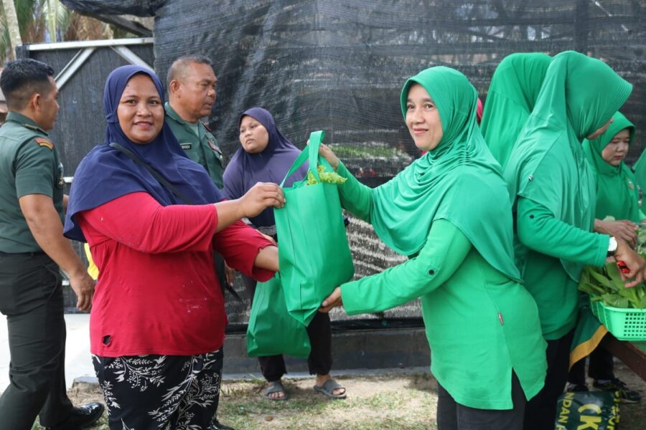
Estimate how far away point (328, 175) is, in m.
2.11
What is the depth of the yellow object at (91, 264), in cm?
278.5
